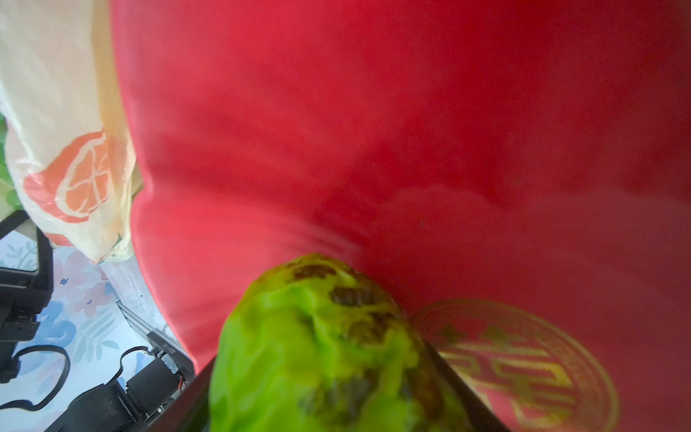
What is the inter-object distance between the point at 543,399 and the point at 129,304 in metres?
0.635

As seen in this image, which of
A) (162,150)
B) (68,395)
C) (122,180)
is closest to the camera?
(162,150)

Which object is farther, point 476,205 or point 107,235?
point 107,235

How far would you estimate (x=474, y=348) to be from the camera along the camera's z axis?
0.282 feet

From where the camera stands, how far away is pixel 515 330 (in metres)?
0.076

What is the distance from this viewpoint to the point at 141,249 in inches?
3.55

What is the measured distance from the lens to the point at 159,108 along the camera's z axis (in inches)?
2.06

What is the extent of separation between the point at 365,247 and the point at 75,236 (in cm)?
17.8

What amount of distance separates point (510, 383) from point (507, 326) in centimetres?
2.3

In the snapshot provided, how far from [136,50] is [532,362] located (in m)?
0.128

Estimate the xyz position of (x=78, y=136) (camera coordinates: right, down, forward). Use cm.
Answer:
(-10.9, -3.2, 10.4)

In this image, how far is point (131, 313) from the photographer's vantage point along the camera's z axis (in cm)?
52.0

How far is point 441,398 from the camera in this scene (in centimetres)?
5.7

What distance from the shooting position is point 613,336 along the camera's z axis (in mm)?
63

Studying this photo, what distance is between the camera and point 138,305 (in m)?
0.438

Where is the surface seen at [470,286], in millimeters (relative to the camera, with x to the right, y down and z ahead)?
(45, 21, 78)

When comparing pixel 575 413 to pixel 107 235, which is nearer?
pixel 575 413
